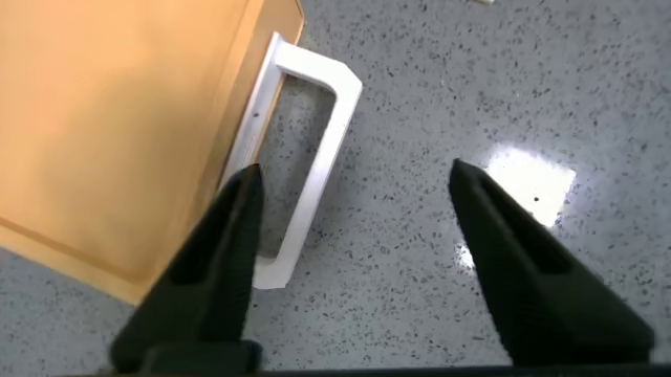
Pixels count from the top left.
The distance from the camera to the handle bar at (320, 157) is 20 centimetres.
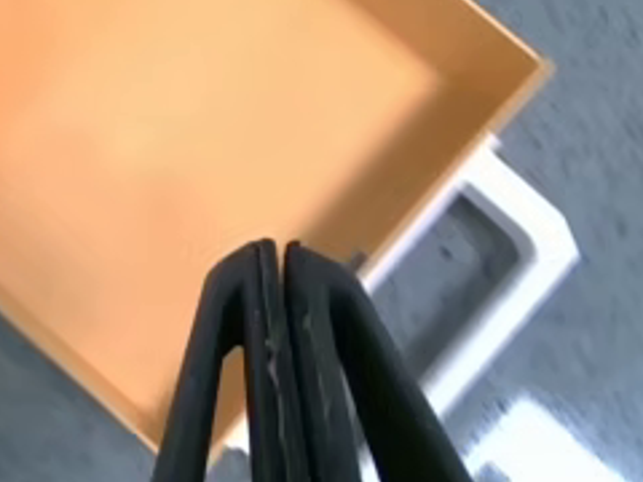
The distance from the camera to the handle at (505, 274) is 37 centimetres.
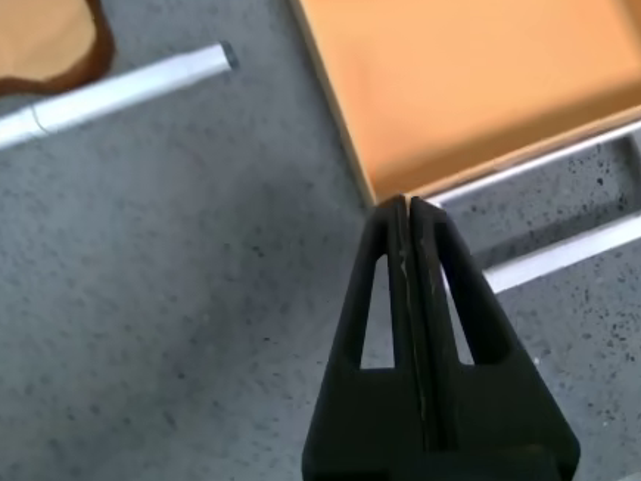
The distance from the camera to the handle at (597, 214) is 26 centimetres.
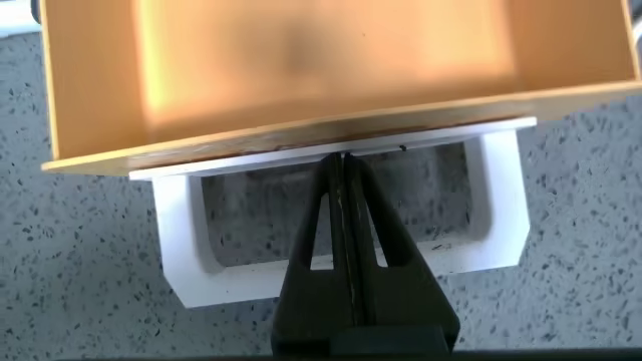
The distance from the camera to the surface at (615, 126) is 16 centimetres.
